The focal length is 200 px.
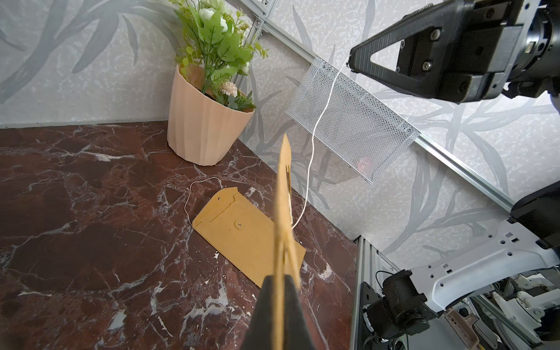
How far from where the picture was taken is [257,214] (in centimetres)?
52.1

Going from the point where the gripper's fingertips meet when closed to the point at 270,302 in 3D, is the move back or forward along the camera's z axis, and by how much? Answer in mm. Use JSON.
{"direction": "back", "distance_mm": 20}

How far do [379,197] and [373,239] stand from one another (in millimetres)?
156

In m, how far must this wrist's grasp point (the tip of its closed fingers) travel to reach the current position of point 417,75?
0.201

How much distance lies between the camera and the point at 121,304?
25.6 cm

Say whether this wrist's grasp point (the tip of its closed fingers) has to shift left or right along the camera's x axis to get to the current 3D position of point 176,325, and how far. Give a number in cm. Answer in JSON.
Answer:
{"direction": "left", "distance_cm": 14.2}

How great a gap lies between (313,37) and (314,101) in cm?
21.3

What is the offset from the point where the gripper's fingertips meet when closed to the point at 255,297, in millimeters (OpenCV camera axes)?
(-43, 162, 266)

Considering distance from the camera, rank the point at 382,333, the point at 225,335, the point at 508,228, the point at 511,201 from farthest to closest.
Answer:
the point at 511,201
the point at 382,333
the point at 508,228
the point at 225,335

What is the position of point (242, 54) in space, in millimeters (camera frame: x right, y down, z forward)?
(-84, -258, 453)

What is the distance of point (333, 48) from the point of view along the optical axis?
2.095 ft

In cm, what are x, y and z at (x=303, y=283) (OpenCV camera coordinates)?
(5.6, 23.0, 44.2)

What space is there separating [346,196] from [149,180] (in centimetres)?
61.7

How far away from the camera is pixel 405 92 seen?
0.181 metres

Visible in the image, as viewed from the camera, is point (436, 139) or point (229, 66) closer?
point (229, 66)

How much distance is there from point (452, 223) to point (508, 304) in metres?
0.762

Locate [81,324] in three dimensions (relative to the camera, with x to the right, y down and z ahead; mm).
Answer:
(-229, 163, 226)

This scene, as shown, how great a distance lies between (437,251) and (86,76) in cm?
106.3

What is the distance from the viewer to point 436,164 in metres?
0.597

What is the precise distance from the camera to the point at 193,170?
510 millimetres

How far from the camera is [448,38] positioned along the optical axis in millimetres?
156

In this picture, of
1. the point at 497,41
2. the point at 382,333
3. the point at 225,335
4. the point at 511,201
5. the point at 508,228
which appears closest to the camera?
the point at 497,41

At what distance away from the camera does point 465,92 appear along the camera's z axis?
15.3cm

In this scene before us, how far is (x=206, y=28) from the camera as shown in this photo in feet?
1.319

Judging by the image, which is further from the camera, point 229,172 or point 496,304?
point 496,304

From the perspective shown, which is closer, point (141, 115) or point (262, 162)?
point (141, 115)

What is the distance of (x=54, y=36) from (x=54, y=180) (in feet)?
0.792
